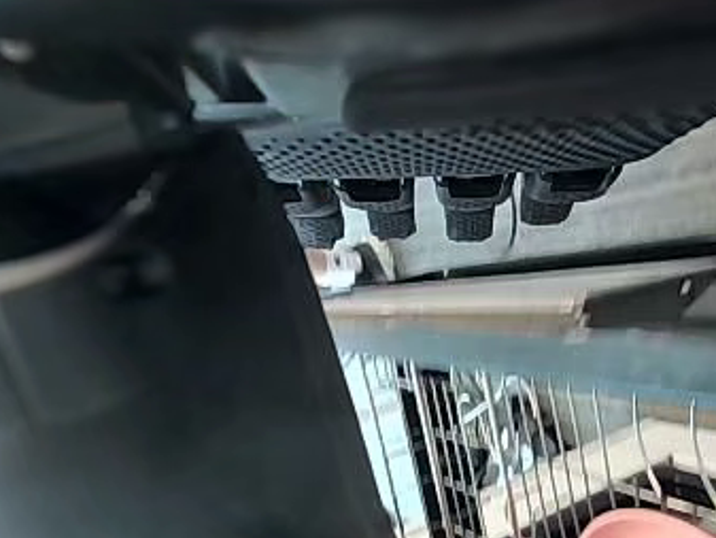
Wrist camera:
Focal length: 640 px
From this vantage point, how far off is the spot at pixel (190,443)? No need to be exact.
2 in.
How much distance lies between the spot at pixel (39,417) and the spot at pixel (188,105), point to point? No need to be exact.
1 in.
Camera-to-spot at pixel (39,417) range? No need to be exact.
2 in.
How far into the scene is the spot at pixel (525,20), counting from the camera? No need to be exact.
2 in.
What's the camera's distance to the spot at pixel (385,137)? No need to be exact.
3 in.
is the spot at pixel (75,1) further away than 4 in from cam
No.
